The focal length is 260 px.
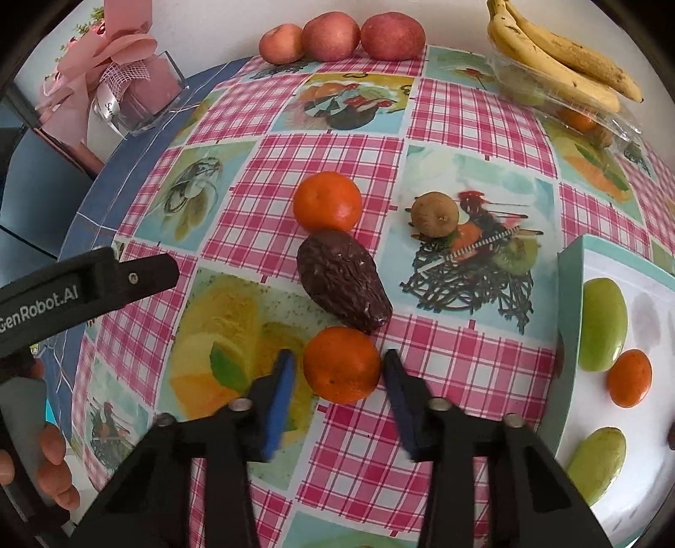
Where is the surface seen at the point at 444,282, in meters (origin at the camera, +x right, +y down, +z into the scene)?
(0.059, -0.004, 0.134)

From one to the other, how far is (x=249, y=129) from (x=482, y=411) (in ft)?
0.95

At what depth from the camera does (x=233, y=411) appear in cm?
7.3

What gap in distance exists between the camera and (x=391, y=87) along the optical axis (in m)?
0.19

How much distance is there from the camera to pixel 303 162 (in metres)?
0.18

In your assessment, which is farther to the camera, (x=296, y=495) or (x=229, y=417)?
(x=296, y=495)

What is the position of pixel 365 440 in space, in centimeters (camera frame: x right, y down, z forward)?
(1.5, 7.8, 11.8)

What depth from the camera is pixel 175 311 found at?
165 mm

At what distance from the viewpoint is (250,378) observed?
14.0 centimetres

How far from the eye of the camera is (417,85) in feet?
0.61

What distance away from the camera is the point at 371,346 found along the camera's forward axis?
0.368 ft

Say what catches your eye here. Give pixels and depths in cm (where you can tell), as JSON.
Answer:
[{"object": "pink gift box", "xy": [139, 92]}, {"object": "white tray", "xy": [569, 270]}, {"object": "dark wrinkled avocado", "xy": [341, 280], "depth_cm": 11.7}, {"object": "small brown fruit", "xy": [434, 214], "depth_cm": 12.4}, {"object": "orange", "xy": [629, 378]}]

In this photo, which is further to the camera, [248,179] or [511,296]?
[248,179]

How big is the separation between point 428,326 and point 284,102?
245mm

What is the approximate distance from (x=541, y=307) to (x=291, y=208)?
0.17m

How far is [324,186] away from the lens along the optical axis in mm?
130

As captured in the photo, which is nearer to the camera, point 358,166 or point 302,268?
point 302,268

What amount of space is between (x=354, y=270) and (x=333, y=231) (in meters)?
0.02
